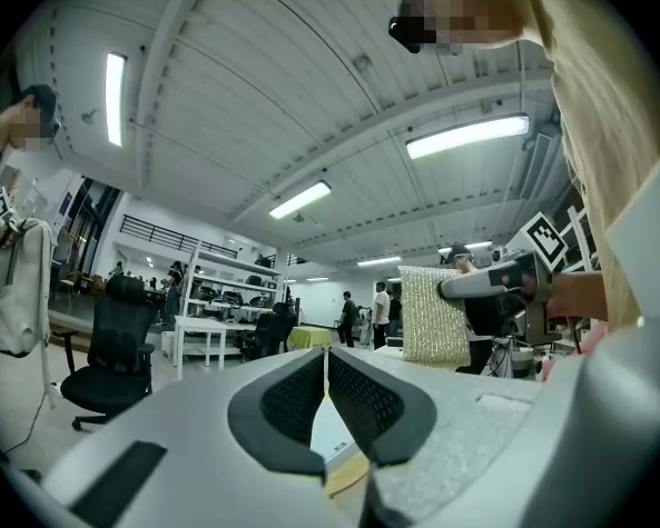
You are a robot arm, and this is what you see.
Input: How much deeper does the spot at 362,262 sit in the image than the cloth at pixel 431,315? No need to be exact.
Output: 5.4 meters
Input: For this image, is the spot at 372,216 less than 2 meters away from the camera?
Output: No
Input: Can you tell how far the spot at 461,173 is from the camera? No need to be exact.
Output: 2.0 meters
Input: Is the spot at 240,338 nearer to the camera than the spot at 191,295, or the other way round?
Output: The spot at 191,295
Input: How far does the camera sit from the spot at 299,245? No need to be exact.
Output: 4.9 meters
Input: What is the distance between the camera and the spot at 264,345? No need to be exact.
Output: 2.0 meters
